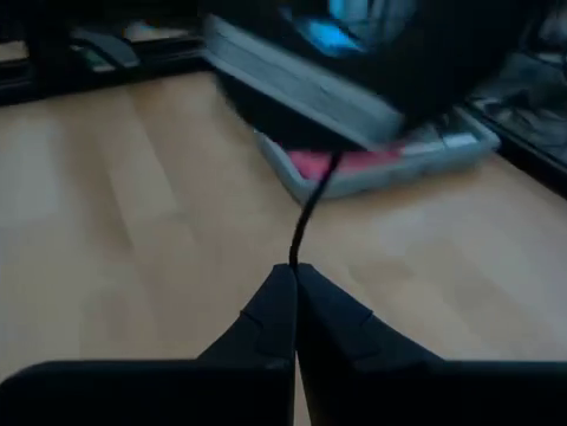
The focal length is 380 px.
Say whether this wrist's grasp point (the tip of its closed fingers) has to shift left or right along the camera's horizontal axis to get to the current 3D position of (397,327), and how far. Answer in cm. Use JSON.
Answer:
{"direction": "right", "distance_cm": 6.6}

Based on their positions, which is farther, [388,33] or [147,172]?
[147,172]

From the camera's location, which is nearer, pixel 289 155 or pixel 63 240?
pixel 63 240

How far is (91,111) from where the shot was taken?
1.269ft

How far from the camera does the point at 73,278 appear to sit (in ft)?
0.797

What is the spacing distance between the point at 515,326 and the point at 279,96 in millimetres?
241

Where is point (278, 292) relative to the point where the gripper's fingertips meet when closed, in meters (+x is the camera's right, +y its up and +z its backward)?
(-0.004, 0.001, 0.026)

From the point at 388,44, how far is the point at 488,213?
0.967 feet

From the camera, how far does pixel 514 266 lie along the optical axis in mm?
281

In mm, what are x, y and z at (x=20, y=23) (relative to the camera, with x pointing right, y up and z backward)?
(-260, 187, -358)

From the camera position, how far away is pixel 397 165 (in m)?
0.318

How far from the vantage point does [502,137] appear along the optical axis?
37.3cm

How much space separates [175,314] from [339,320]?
0.598 feet

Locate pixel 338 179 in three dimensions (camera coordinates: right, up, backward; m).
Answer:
(0.042, 0.026, -0.299)

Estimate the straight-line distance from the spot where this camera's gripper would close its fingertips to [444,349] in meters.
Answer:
0.164

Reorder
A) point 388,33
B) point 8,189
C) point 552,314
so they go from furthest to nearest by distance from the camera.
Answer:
1. point 8,189
2. point 552,314
3. point 388,33

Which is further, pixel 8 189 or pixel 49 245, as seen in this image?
pixel 8 189

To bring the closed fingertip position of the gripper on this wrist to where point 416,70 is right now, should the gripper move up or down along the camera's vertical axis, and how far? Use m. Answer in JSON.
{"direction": "up", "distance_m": 0.043}

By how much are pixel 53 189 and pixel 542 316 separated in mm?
366

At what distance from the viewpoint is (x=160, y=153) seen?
0.345m

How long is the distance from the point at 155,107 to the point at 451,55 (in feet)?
1.267

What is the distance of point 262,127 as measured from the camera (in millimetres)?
84

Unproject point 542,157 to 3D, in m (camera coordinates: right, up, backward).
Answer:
(0.226, 0.048, -0.349)

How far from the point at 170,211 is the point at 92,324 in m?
0.103

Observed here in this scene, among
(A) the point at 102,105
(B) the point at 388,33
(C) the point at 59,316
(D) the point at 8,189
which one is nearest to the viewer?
(B) the point at 388,33

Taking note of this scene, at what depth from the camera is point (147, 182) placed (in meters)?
0.315

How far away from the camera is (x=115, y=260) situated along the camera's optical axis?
256 mm
